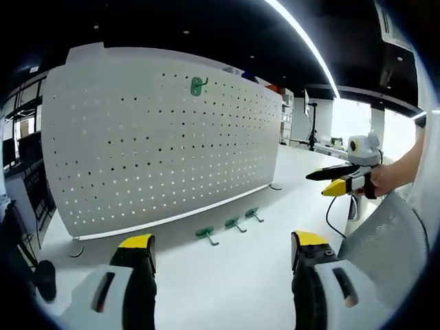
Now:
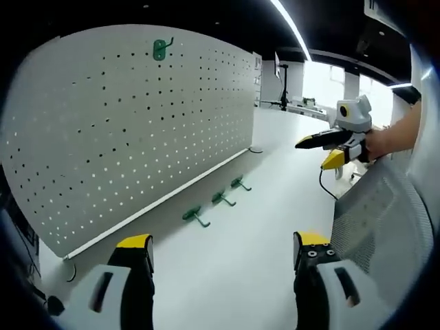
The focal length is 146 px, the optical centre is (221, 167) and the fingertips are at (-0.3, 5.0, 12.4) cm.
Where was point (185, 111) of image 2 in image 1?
[214, 143]
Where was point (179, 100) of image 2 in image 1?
[209, 132]
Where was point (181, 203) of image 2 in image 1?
[197, 222]
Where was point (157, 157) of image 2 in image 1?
[184, 178]
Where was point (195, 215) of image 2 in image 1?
[207, 235]
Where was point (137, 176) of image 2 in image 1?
[164, 190]
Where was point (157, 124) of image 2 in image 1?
[188, 150]
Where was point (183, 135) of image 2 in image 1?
[210, 164]
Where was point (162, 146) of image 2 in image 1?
[190, 170]
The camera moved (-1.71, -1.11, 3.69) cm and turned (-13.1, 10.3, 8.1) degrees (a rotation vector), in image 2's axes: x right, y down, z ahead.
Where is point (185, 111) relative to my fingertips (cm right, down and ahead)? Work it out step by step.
In image 1: (214, 143)
Lens distortion: small
Without the rotation = (214, 143) rotated by (13.1, -10.3, -8.1) degrees = (180, 109)
Parallax in x = 180 - 185 = -5 px, too small to triangulate
Estimated depth ≈ 28.5 cm
Right of the camera ≈ -7.6 cm
Down from the camera ≈ -12.0 cm
From the fingertips = (right, down, depth) - fingertips = (-7.6, -12.0, 28.5) - (-0.3, 5.0, 12.4) = (-7.3, -17.0, 16.1) cm
If I closed now, would that point be between the fingertips? no
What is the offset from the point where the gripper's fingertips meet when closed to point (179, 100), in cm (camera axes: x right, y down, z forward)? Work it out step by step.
In image 1: (209, 132)
Lens distortion: small
Without the rotation = (209, 132) rotated by (13.1, -10.3, -8.1) degrees = (171, 96)
Parallax in x = 171 - 179 = -8 px, too small to triangulate
Estimated depth ≈ 26.1 cm
Right of the camera ≈ -8.6 cm
Down from the camera ≈ -13.5 cm
From the fingertips = (right, down, depth) - fingertips = (-8.6, -13.5, 26.1) - (-0.3, 5.0, 12.4) = (-8.3, -18.5, 13.7) cm
If I closed now, would that point be between the fingertips? no
